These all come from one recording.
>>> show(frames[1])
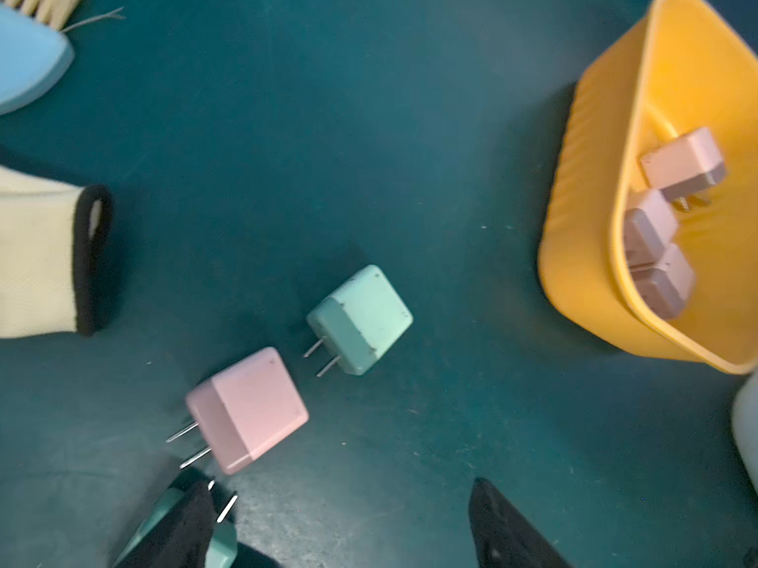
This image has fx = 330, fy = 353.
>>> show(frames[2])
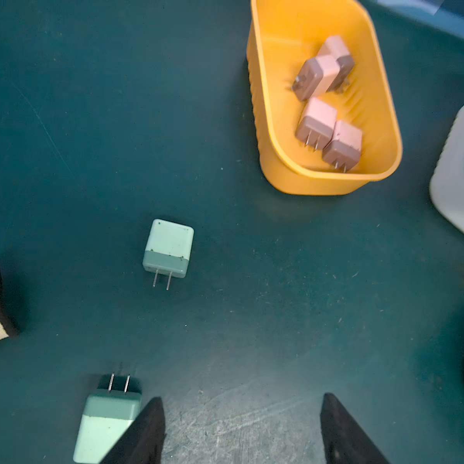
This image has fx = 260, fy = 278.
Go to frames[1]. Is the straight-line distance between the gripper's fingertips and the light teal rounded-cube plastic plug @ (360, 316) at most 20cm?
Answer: yep
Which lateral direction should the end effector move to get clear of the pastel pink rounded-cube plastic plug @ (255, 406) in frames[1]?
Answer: right
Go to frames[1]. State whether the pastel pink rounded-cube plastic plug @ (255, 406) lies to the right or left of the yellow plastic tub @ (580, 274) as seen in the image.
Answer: left
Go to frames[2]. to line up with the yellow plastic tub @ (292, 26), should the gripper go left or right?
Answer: right
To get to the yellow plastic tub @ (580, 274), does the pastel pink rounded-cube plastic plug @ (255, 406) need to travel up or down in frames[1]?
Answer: up
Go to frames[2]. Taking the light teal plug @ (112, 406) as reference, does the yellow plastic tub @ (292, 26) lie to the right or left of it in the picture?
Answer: right
